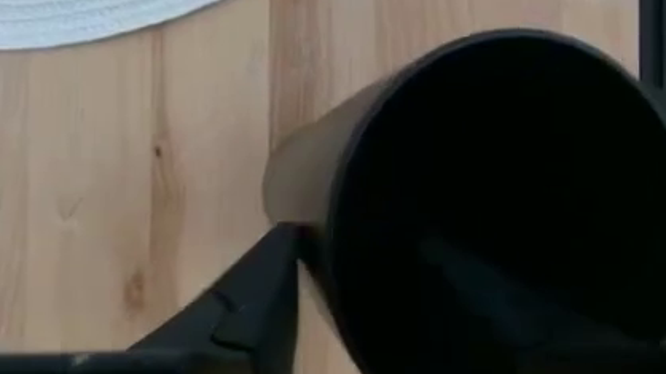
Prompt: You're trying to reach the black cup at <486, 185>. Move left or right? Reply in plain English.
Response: In this image, the black cup at <486, 185> sits on the gripper's right.

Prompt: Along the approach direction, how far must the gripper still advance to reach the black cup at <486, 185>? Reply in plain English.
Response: The remaining forward travel before the fingers are even with the black cup at <486, 185> is 4.4 centimetres.

